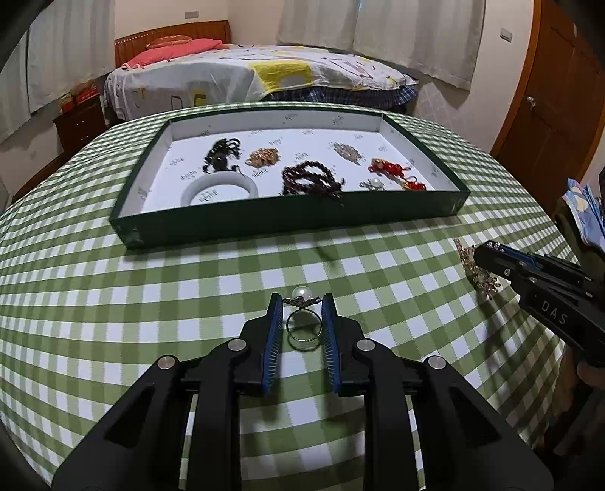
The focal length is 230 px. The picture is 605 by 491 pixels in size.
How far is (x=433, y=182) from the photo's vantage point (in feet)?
0.801

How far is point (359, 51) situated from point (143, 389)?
201.8 centimetres

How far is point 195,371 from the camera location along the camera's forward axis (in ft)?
0.223

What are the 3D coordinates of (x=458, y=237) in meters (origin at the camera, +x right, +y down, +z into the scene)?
(0.158, -0.006, 0.198)

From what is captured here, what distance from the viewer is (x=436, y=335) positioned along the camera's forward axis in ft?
0.430

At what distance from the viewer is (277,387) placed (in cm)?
10.6

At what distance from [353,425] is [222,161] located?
24.4 cm

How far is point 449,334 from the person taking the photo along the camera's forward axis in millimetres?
131

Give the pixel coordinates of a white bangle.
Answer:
(219, 189)

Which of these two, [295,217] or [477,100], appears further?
[477,100]

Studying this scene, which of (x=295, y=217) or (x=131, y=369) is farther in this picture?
(x=295, y=217)

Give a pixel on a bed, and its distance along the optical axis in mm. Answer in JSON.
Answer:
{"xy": [245, 75], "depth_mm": 436}

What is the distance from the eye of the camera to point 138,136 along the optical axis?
330mm

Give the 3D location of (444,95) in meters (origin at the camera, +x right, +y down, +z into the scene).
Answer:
(1.002, -1.049, 1.169)

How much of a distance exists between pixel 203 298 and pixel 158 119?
47.1 centimetres

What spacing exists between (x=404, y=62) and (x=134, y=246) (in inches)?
70.09

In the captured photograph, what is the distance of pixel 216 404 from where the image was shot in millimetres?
50

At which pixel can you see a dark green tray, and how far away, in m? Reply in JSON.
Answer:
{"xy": [287, 223], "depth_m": 0.171}

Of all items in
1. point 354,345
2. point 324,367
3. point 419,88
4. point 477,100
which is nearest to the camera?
point 354,345

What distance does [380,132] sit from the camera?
0.333 metres

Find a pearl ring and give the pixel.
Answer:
(304, 302)
